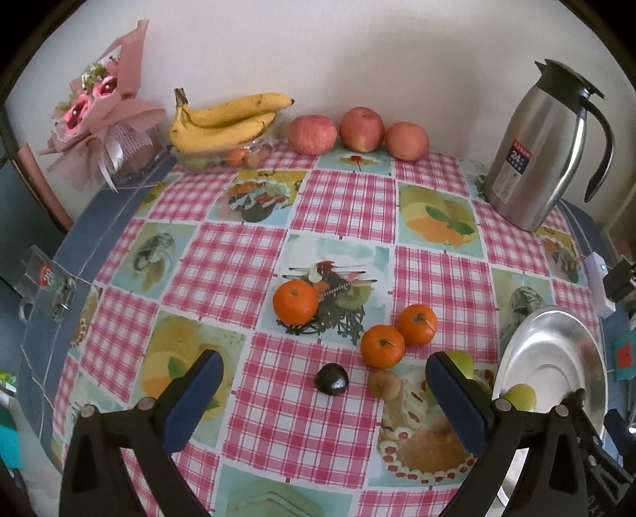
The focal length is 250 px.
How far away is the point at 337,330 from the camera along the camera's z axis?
220mm

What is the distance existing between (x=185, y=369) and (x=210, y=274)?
10.8cm

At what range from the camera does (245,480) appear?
0.487ft

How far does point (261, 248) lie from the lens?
27.0 centimetres

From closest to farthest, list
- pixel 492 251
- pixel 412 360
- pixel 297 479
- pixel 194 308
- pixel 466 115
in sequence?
pixel 297 479 < pixel 412 360 < pixel 194 308 < pixel 492 251 < pixel 466 115

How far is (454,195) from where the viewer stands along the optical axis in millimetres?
311

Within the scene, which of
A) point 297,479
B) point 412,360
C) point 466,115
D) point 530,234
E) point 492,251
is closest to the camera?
point 297,479

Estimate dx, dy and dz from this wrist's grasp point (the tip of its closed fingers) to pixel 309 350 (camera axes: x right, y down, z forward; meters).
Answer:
(-0.012, 0.028, 0.081)

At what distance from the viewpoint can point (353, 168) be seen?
340 millimetres

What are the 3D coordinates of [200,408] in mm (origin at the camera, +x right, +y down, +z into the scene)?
(-49, 51, 80)

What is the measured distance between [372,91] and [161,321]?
0.460 meters

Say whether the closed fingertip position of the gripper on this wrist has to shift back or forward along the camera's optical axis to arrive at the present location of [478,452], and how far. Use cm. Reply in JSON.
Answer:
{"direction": "back", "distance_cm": 7.7}

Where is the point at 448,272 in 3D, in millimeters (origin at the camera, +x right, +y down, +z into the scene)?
(141, -9, 247)

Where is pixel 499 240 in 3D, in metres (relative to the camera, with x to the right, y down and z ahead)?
(0.241, -0.054, 0.265)

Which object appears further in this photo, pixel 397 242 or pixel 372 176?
pixel 372 176

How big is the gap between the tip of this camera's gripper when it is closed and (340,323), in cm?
9.5

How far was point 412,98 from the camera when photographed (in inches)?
12.20

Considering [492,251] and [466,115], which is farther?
[466,115]

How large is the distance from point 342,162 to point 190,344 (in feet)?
1.084

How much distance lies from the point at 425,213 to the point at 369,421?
0.824ft

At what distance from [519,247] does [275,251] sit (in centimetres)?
33.2

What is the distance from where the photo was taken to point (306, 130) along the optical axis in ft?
1.063

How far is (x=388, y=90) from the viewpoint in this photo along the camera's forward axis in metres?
0.309

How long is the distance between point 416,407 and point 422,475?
0.067 meters

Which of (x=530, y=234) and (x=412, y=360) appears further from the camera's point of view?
(x=530, y=234)

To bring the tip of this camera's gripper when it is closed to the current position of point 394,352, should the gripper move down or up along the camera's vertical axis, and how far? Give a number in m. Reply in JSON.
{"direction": "down", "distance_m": 0.023}

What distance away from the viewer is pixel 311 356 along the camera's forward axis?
208 mm
